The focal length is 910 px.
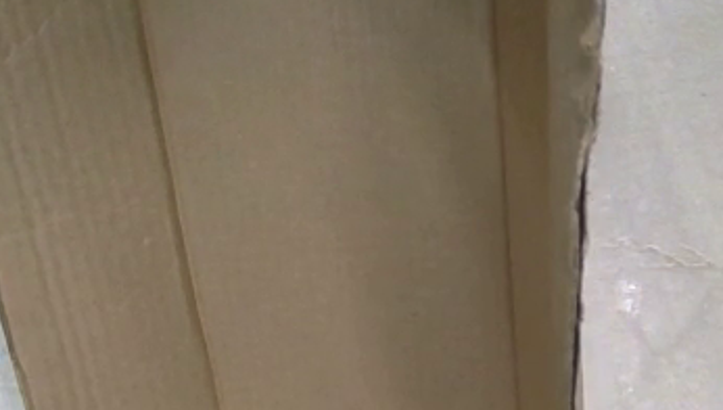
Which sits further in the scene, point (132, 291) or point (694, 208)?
point (694, 208)

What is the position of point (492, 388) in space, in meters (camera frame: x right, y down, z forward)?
(0.038, 0.053, 0.262)

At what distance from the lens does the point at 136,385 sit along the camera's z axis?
27.9 centimetres

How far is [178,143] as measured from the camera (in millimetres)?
266

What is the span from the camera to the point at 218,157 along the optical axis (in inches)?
10.42

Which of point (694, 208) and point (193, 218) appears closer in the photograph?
point (193, 218)

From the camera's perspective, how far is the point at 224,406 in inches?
11.08

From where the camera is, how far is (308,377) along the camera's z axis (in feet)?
0.90

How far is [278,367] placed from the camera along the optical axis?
0.904 feet

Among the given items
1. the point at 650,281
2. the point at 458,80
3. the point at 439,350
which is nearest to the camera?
the point at 458,80

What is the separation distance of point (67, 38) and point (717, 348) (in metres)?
0.23

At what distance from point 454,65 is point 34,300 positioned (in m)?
0.13

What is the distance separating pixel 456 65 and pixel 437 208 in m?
0.04

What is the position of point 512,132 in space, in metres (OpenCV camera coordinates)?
(0.040, -0.019, 0.240)

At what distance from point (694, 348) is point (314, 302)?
13.8 cm

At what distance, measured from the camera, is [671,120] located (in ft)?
1.02

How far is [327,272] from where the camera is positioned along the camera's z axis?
26.6cm

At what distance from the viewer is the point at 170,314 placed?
0.28 metres

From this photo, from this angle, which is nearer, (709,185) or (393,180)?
(393,180)

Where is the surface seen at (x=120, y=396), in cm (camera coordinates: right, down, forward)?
(-6.8, 5.6, 27.9)

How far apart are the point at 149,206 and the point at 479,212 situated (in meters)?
0.09

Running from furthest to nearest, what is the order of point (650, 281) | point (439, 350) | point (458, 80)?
point (650, 281) → point (439, 350) → point (458, 80)

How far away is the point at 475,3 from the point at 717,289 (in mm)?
147
